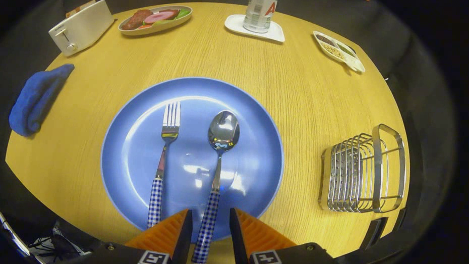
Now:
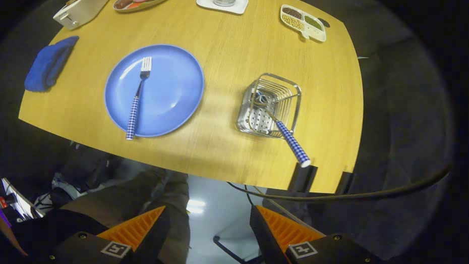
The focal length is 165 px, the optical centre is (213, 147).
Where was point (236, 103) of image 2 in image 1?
[317, 172]
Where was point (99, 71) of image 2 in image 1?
[96, 118]
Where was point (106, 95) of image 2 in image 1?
[104, 162]
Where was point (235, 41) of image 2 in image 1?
[291, 79]
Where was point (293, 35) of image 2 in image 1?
[339, 67]
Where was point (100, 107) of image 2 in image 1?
[97, 179]
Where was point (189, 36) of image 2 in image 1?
[230, 70]
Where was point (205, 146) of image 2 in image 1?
hidden
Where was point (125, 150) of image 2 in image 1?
hidden
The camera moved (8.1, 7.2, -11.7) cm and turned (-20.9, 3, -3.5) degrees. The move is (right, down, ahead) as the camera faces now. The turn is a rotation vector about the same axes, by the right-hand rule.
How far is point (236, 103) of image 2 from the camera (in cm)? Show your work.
Same point in image 1: (317, 172)
Lens distortion: too large to triangulate
Estimated depth ≈ 31.0 cm
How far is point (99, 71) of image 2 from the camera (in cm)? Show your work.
Same point in image 1: (96, 118)
Lens distortion: too large to triangulate
Estimated depth ≈ 28.1 cm
